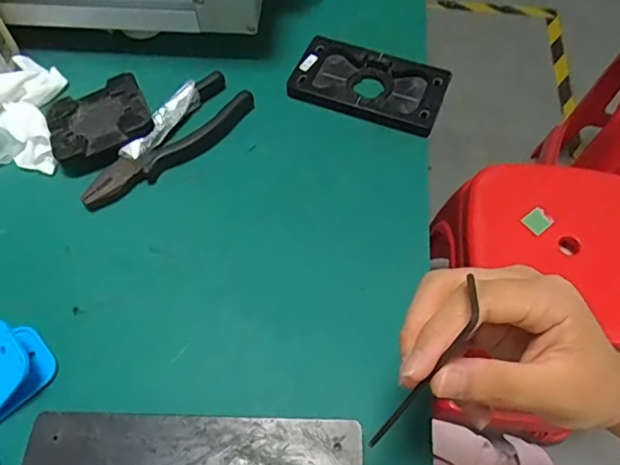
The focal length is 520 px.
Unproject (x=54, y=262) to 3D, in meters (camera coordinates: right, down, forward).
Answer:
(-0.187, 0.022, 0.378)

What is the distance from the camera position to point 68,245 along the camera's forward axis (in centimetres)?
38.3

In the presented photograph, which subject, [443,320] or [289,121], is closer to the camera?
[443,320]

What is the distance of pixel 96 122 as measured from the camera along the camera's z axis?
0.42 meters

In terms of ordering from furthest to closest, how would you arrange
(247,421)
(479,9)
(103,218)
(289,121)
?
(479,9) → (289,121) → (103,218) → (247,421)

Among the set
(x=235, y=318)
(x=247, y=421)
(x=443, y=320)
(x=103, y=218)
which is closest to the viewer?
(x=443, y=320)

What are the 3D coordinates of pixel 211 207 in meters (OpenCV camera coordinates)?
(-0.076, -0.019, 0.396)

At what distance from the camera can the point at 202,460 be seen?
29.0 cm

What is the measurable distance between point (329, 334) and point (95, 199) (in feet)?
0.67

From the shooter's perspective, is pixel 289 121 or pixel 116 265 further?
pixel 289 121

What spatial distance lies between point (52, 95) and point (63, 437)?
29.3 centimetres

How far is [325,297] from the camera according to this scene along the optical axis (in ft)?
1.17

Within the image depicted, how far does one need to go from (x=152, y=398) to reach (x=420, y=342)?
7.04 inches

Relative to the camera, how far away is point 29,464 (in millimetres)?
286

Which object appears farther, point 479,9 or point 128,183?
point 479,9

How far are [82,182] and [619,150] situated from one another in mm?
1044

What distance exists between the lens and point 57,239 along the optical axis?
0.39 m

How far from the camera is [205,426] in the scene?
0.978ft

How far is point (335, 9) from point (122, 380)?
1.313 ft

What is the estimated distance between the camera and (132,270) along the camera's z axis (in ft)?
1.21

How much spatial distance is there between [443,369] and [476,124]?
1413 millimetres

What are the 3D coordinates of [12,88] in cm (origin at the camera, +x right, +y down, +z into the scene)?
(-25.0, -12.1, 43.4)

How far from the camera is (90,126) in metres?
0.42
